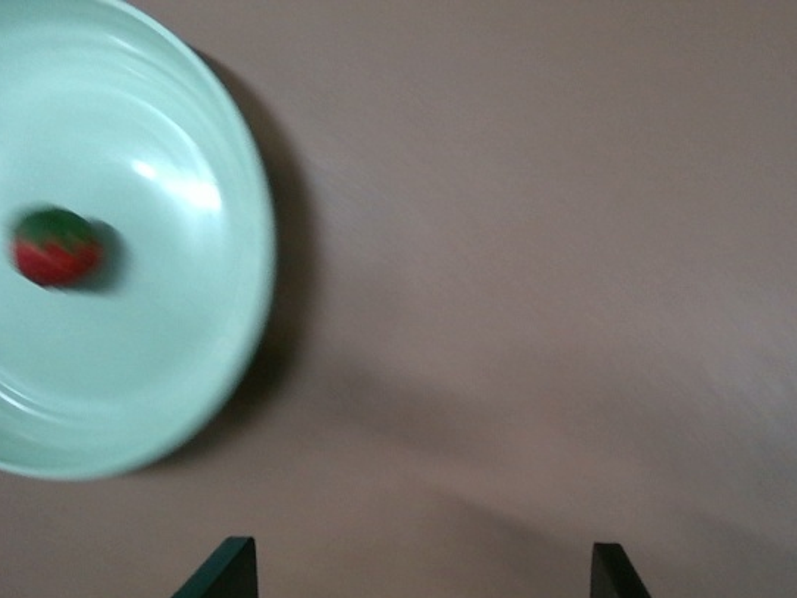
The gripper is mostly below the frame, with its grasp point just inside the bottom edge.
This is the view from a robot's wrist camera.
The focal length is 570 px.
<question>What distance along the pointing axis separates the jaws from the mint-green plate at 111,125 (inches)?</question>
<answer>4 in</answer>
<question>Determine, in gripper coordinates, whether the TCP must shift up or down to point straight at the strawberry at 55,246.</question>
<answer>up</answer>
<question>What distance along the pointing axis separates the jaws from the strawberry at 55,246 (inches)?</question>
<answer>3 in</answer>
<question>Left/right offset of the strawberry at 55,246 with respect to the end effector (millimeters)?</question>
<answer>left by 151 mm</answer>
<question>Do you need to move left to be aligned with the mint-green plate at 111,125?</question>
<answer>yes</answer>
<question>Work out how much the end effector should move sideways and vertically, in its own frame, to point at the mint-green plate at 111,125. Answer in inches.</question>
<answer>left by 6 in / up by 6 in</answer>
